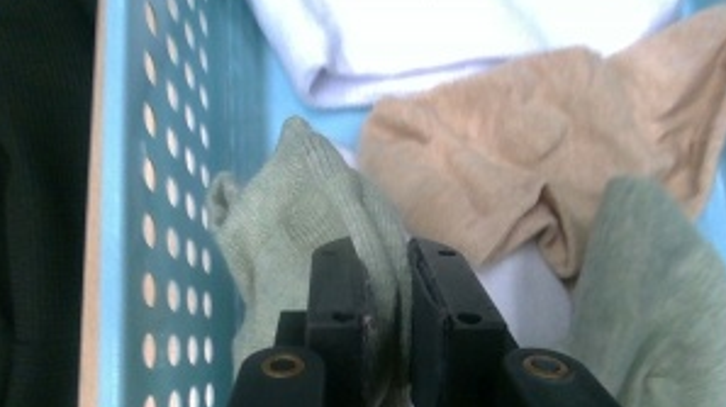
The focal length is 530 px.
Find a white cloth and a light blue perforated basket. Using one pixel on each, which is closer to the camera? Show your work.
White cloth: at (447, 10), depth ≈ 20.3 cm
Light blue perforated basket: at (142, 152), depth ≈ 13.5 cm
Depths: 13.5 < 20.3
Closer: light blue perforated basket
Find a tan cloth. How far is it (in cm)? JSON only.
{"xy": [534, 152], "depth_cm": 18.6}
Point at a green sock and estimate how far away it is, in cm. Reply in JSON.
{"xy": [286, 218], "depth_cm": 11.7}
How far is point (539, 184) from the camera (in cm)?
17.5
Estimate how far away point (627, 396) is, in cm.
15.7
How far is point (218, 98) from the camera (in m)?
0.204
